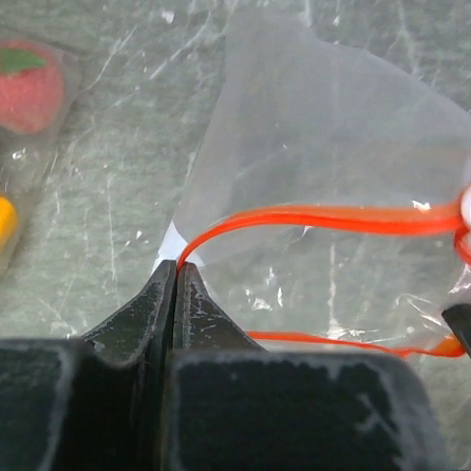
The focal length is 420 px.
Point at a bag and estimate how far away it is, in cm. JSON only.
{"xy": [336, 165], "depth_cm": 41.7}
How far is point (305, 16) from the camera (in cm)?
43.5
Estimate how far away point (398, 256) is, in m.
0.42
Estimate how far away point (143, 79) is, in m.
0.41
